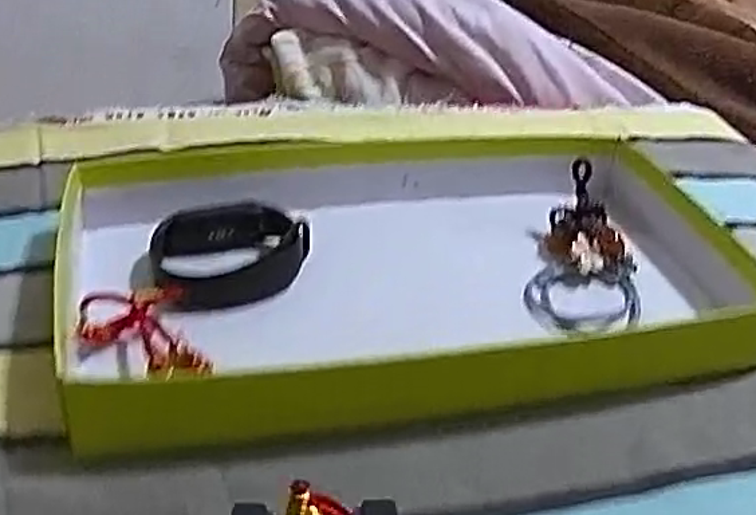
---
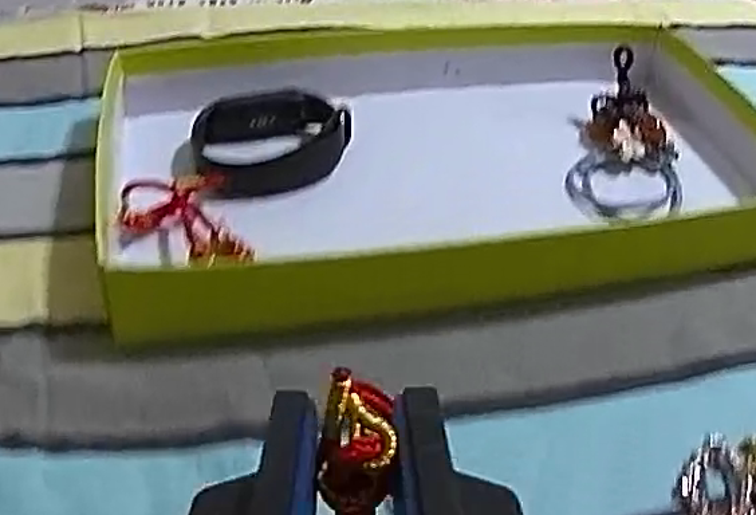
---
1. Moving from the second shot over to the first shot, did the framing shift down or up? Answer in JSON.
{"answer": "up"}
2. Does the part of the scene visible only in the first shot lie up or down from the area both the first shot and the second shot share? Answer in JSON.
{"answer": "up"}
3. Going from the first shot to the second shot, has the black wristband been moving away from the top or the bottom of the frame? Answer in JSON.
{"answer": "the bottom"}
